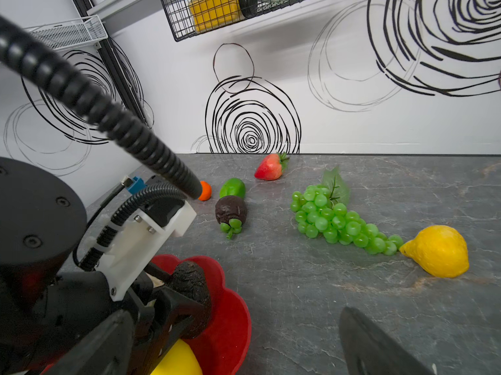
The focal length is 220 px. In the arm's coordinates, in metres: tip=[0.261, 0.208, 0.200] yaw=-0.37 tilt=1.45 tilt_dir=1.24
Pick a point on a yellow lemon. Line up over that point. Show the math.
Yellow lemon: at (172, 373)
Going straight down, the gripper lands: below the picture
Offset right in the picture ≈ -0.094 m
Offset up in the picture ≈ 0.034 m
Picture right, in the arm's axes = (cos(yaw), sin(yaw)) = (cos(-0.37), sin(-0.37)) = (0.932, -0.362)
Picture up, in the arm's axes = (-sin(yaw), cos(yaw)) = (0.362, 0.932)
Move = offset right × picture right + offset up × picture up = -0.094 × (0.932, -0.362) + 0.034 × (0.362, 0.932) = (-0.075, 0.066) m
Target = tip + move = (0.261, 0.208) + (-0.075, 0.066) = (0.186, 0.274) m
Length of the move = √((-0.075)² + 0.066²) = 0.100 m
Lined up already (within 0.02 m)? 0.100 ≥ 0.02, so no
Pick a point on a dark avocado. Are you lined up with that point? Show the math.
Dark avocado: at (191, 282)
Going straight down, the gripper lands: below the picture
Offset right in the picture ≈ -0.075 m
Offset up in the picture ≈ 0.103 m
Picture right, in the arm's axes = (cos(yaw), sin(yaw)) = (cos(-0.37), sin(-0.37)) = (0.932, -0.362)
Picture up, in the arm's axes = (-sin(yaw), cos(yaw)) = (0.362, 0.932)
Move = offset right × picture right + offset up × picture up = -0.075 × (0.932, -0.362) + 0.103 × (0.362, 0.932) = (-0.033, 0.123) m
Target = tip + move = (0.261, 0.208) + (-0.033, 0.123) = (0.228, 0.331) m
Length of the move = √((-0.033)² + 0.123²) = 0.127 m
Lined up (within 0.02 m)? 0.127 ≥ 0.02, so no
